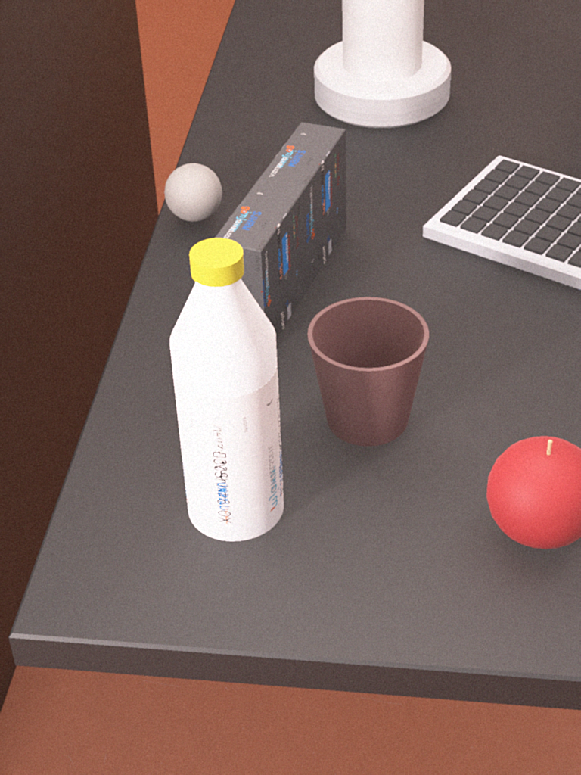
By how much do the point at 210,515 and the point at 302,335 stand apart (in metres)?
0.218

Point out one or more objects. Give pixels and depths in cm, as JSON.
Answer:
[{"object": "ball", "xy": [193, 192], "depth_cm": 113.9}, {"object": "bottle", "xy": [227, 399], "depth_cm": 81.0}]

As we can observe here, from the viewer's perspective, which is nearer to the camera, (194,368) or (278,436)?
(194,368)

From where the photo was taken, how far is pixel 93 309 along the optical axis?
2136 mm

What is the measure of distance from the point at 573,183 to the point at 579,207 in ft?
0.117

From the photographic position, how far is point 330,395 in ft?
3.045

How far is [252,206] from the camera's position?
1013 mm

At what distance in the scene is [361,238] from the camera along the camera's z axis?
45.07 inches

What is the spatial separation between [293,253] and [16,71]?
0.803 metres

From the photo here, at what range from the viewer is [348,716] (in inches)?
69.46

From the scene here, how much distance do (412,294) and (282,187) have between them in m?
0.136

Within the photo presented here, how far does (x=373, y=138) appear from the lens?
4.167 ft

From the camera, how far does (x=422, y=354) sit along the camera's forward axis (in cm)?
91.2

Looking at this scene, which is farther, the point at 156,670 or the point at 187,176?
the point at 187,176

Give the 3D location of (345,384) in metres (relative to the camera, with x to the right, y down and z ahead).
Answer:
(0.036, -0.002, 0.907)

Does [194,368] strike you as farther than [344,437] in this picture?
No

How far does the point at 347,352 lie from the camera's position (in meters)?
0.969

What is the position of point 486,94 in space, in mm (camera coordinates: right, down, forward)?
(187, -279, 1326)
